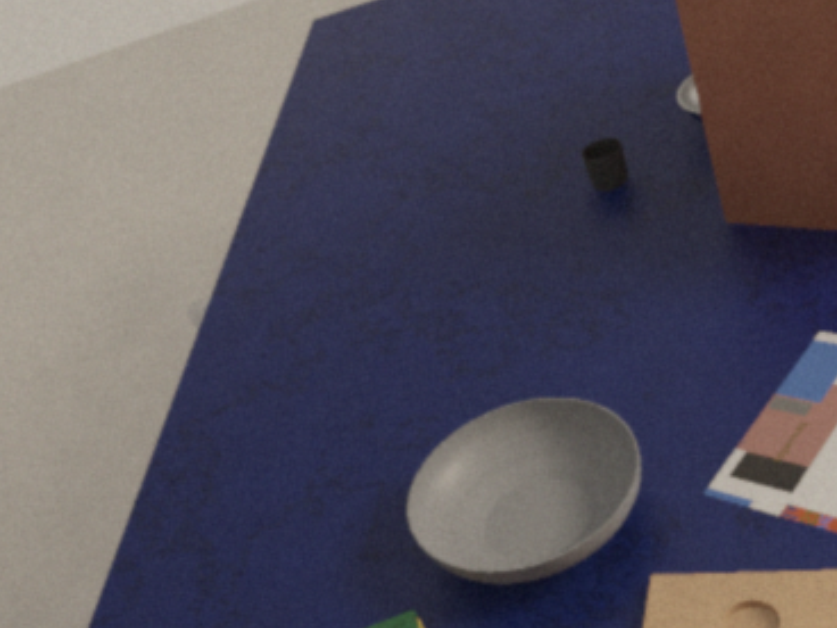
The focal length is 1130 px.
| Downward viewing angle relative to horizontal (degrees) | 31 |
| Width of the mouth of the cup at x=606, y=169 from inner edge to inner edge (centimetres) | 4.6 |
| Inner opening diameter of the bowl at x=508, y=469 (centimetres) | 19.1 |
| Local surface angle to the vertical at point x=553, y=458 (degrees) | 65 |
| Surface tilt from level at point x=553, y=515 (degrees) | 0 |
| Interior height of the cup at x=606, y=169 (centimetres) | 3.6 |
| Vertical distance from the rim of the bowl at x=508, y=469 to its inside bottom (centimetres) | 4.7 |
